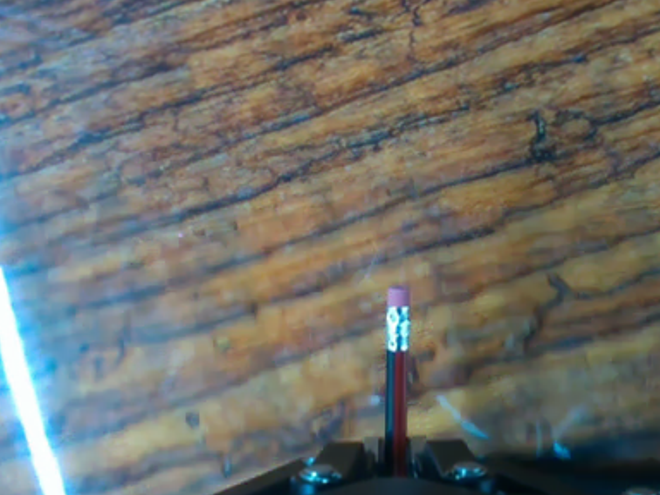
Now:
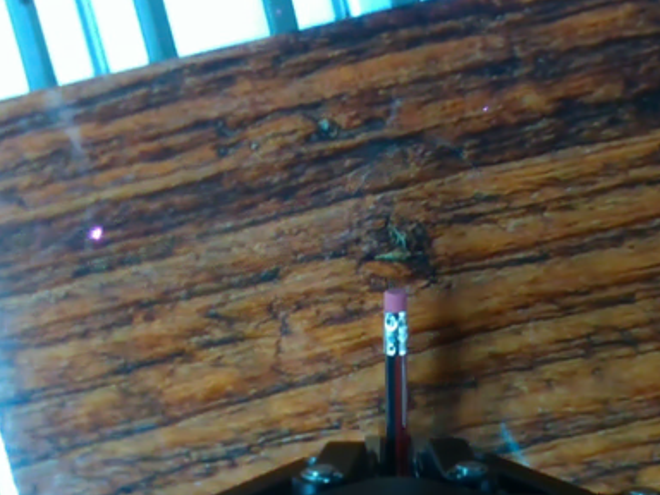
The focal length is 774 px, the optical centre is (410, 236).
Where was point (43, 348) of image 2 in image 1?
[212, 51]
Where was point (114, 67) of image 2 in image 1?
out of view
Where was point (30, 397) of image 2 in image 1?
[200, 98]
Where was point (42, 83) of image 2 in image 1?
out of view
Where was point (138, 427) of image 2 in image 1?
[294, 119]
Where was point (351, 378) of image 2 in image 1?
[477, 62]
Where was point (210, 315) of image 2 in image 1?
[353, 12]
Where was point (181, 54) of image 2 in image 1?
out of view
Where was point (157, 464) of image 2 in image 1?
[311, 153]
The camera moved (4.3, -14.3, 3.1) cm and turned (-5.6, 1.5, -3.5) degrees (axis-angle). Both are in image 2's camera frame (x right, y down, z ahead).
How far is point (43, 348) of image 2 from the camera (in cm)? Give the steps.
Same point in image 1: (212, 51)
Lens distortion: small
Corrected for the turn = (212, 51) rotated by (5.6, -1.5, 3.5) degrees = (198, -46)
Shift in y = -46 − 348 = -394 px
Pixels from centre = -46 − 236 = -282 px
Depth = (focal length × move down − pixels from centre × move ahead) / shift = (774 × (-14.3) − (-282) × 3.1) / (-394) = (-11068.2 − (-874.2)) / (-394) = -10194 / (-394) = 25.9 cm
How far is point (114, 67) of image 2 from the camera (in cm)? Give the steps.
Same point in image 1: out of view, so can't triangulate
Depth by eye ≈ 24.9 cm
